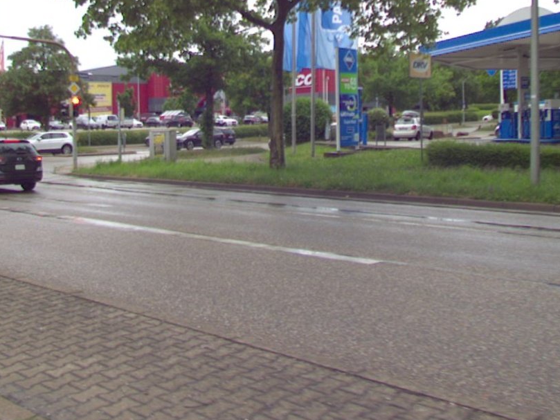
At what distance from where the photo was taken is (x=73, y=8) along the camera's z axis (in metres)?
15.9

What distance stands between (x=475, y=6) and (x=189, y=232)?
12283 mm

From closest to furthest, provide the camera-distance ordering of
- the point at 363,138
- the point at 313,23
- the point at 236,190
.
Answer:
the point at 236,190, the point at 313,23, the point at 363,138

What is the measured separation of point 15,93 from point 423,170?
130 feet

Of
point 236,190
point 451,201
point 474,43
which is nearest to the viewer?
point 451,201

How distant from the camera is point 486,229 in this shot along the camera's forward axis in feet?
36.8

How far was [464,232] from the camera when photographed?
10.9 meters

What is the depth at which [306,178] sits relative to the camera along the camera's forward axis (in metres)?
18.3

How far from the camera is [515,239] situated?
33.5 ft

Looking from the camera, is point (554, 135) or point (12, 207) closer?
point (12, 207)

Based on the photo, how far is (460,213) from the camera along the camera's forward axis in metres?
13.4

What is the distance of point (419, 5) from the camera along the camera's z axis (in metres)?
15.7

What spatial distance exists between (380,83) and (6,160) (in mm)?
43314

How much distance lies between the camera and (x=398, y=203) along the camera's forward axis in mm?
15388

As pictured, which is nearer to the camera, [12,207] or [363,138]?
[12,207]

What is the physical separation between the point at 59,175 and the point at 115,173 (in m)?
4.42

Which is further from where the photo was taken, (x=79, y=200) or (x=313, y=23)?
(x=313, y=23)

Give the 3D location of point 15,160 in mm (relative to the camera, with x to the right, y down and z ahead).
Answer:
(-6901, -1232, 17655)

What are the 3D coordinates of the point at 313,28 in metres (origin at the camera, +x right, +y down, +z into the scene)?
(1.32, -6.89, 26.49)

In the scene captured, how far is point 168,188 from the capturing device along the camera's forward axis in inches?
848

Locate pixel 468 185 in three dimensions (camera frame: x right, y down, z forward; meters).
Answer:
(4.12, -0.56, 15.41)

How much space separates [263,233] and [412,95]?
47.8 meters

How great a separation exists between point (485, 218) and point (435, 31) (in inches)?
349
